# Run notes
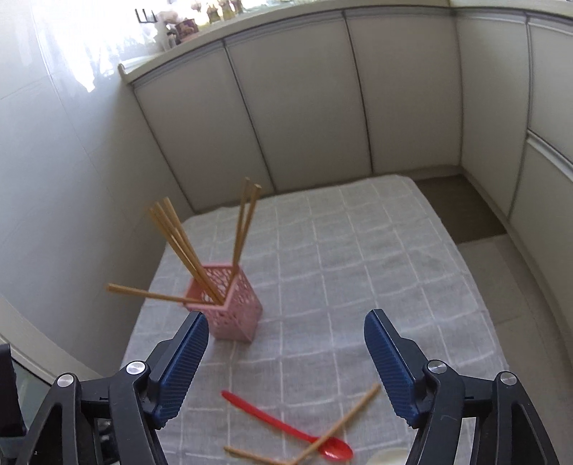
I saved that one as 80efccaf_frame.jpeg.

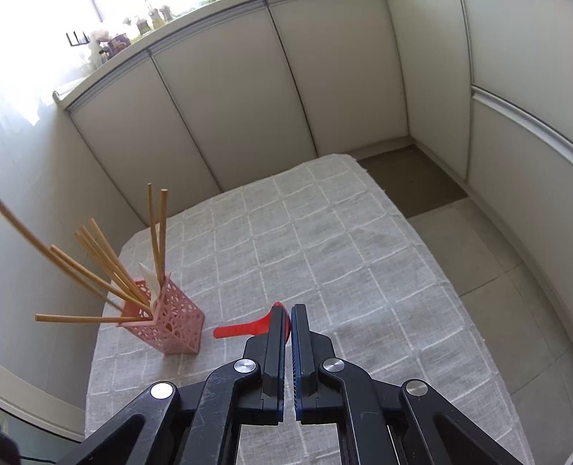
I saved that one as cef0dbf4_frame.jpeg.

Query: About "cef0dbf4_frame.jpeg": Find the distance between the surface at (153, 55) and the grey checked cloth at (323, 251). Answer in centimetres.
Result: About 79.0 cm.
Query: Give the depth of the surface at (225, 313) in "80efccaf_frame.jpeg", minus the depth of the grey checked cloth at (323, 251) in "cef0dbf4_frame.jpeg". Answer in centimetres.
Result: -6.7 cm.
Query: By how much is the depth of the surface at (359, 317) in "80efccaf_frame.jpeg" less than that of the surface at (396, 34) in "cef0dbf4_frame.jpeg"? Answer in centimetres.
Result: 29.2 cm.
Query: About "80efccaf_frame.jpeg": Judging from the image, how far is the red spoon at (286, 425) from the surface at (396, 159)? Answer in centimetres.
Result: About 94.6 cm.
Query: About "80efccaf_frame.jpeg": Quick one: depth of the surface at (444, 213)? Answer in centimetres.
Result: About 85.3 cm.
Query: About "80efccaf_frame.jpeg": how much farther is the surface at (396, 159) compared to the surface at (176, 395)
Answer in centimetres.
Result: About 86.4 cm.
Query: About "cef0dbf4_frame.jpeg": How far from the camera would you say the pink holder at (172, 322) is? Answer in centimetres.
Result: About 29.6 cm.
